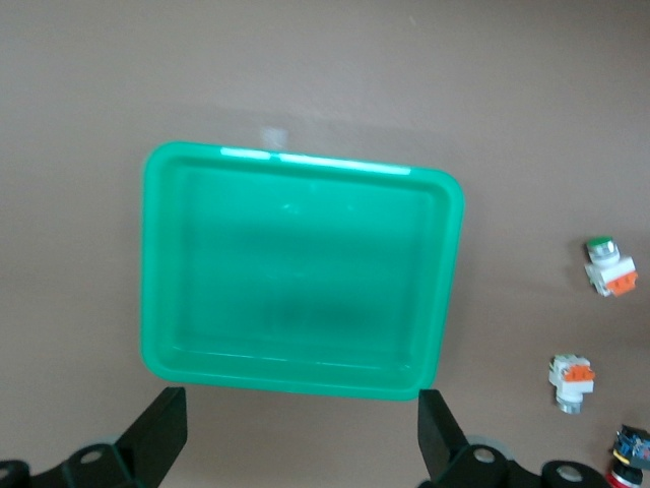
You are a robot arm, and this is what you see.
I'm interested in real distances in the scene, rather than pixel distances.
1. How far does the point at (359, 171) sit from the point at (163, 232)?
The real-world distance between the point at (163, 232) and the point at (359, 171) is approximately 8.6 inches.
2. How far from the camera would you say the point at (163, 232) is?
The point at (163, 232) sits 16.5 inches from the camera.
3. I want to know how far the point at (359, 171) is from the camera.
The distance between the lens and the point at (359, 171) is 16.0 inches.
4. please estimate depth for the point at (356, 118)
The estimated depth of the point at (356, 118) from the camera is 16.6 inches.
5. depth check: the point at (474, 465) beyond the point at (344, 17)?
No.
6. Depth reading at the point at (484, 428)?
From the viewpoint of this photo, the point at (484, 428) is 19.5 inches away.
